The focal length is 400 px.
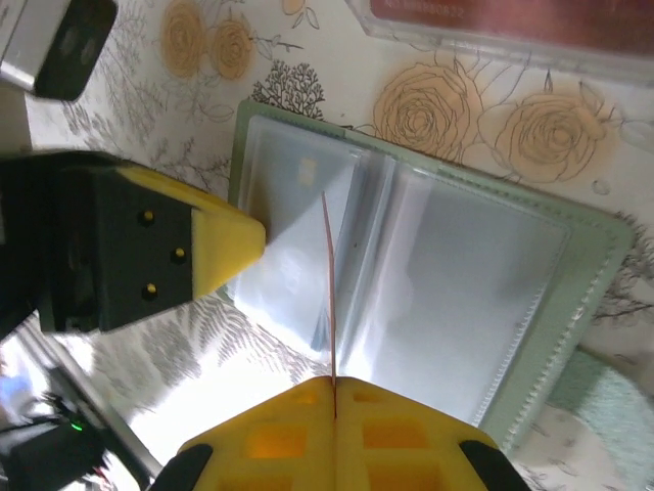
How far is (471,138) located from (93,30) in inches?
5.47

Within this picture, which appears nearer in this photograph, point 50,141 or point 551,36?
point 551,36

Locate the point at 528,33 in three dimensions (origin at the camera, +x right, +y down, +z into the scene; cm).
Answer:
(5.3, -5.7, 10.6)

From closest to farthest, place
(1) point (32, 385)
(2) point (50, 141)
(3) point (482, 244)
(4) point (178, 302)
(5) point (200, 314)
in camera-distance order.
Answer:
(3) point (482, 244) < (4) point (178, 302) < (5) point (200, 314) < (2) point (50, 141) < (1) point (32, 385)

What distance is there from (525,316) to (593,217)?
1.39 inches

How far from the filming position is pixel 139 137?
254mm

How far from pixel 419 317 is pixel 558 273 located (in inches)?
1.96

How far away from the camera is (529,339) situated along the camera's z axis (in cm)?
12.5

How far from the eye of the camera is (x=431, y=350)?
5.80 inches

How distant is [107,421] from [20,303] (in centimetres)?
31.5

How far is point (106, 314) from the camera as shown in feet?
0.473

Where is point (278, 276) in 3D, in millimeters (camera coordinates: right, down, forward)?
(-23, 14, 182)

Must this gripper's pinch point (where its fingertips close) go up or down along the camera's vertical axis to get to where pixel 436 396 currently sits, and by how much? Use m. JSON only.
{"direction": "down", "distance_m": 0.021}

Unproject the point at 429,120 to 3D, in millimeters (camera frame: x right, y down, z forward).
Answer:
(35, -43, 139)

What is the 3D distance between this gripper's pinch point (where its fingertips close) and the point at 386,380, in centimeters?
7.6

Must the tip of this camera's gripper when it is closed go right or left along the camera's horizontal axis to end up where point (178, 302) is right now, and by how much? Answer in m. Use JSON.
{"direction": "left", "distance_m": 0.059}

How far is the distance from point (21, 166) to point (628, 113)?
0.569 feet

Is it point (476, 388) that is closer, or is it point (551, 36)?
point (551, 36)

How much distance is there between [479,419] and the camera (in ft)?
0.464

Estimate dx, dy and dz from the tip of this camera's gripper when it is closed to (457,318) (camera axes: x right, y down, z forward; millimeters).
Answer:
(43, -10, 45)

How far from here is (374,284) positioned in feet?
0.514

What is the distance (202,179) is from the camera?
0.727 ft

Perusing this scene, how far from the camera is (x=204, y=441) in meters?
0.064

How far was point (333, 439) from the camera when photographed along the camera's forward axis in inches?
2.51

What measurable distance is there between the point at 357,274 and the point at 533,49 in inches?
3.73

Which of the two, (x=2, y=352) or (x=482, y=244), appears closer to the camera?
(x=482, y=244)

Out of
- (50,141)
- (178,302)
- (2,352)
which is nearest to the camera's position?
(178,302)
